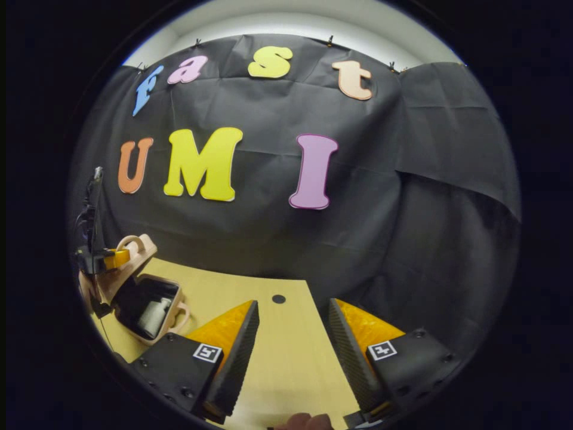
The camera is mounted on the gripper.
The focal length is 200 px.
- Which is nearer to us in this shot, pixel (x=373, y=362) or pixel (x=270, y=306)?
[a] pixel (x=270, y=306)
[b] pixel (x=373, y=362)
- b
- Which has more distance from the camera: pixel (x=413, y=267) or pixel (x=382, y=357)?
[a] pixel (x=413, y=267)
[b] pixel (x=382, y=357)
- a
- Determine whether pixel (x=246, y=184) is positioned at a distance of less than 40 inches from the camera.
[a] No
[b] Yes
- b
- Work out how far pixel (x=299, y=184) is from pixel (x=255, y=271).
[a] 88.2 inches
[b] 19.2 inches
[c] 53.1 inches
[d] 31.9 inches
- b
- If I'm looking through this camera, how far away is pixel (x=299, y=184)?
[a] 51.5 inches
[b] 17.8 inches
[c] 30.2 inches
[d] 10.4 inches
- c
